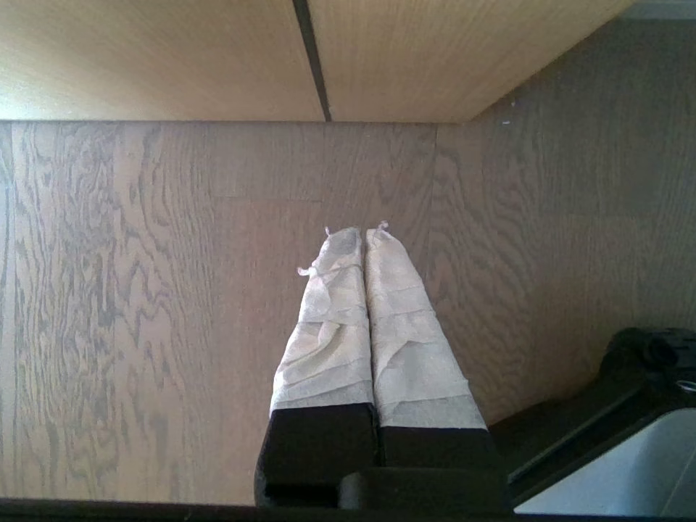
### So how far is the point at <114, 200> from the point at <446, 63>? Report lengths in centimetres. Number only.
43.4

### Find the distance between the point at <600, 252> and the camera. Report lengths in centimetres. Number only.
58.0

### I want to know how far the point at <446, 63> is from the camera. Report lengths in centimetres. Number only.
32.6

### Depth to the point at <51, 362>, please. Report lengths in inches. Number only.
23.1

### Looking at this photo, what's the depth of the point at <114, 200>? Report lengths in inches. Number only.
22.2

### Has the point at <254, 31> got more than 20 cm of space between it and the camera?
Yep

